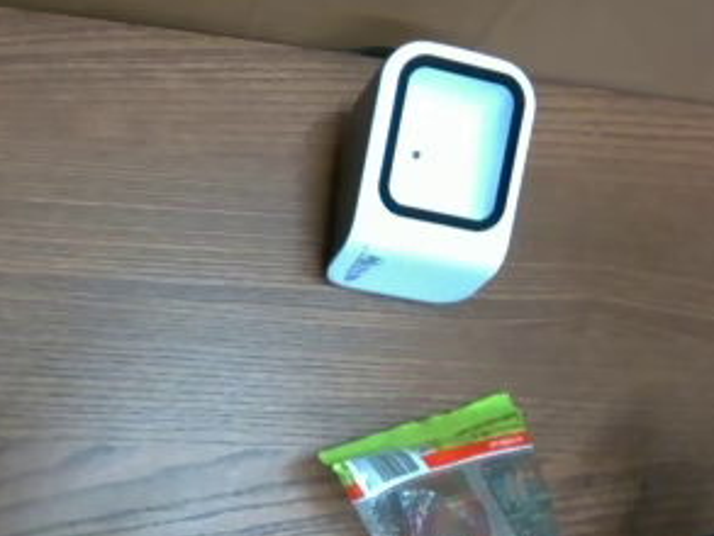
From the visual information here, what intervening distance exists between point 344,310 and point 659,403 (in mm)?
212

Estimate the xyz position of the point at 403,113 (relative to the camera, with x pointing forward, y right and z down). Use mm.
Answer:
(429, 22, -80)

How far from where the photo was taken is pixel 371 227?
1.387ft

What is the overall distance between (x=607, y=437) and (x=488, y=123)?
0.208 metres

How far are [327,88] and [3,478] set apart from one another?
0.304 m

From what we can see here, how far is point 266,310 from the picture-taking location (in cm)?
45.1

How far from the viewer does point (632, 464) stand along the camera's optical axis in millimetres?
506

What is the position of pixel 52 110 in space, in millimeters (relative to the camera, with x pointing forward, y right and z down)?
(442, -175, -91)

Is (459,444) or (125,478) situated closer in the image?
(125,478)

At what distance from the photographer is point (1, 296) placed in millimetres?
399

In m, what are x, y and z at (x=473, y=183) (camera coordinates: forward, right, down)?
(0.442, 0.060, -0.044)

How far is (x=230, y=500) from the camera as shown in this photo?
0.410 m

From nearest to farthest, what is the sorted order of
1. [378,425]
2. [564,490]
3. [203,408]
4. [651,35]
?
[203,408] → [378,425] → [564,490] → [651,35]

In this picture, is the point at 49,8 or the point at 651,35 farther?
the point at 651,35

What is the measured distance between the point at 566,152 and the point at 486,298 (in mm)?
126

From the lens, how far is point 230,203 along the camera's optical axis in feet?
1.523

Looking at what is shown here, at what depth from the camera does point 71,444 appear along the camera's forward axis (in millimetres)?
389

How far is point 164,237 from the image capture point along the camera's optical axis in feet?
1.452

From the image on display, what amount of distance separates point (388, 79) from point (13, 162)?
209 mm

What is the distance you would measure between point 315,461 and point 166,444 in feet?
0.273

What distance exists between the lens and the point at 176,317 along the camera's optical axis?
43.1cm

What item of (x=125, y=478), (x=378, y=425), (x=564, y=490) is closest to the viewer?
(x=125, y=478)

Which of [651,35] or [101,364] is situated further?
[651,35]
